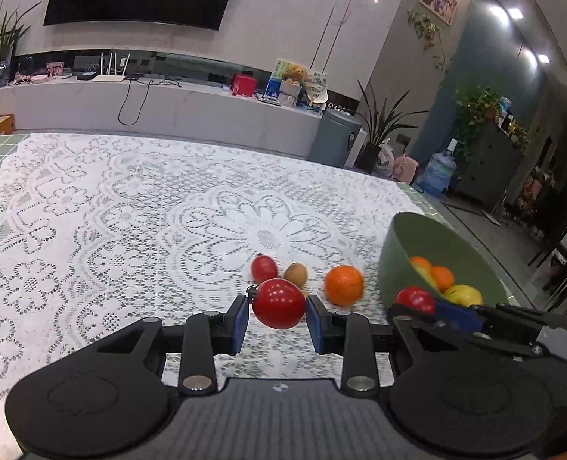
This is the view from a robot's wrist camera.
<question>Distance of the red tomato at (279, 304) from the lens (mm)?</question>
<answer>144 millimetres</answer>
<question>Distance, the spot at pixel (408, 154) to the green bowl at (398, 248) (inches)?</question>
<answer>100.0 inches</answer>
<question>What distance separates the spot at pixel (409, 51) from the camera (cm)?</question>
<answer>177.3 centimetres</answer>
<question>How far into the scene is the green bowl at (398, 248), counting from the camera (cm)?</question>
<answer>26.5 centimetres</answer>
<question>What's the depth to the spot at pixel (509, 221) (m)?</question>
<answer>3.233 metres</answer>
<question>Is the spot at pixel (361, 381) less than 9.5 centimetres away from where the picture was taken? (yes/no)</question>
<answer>yes</answer>
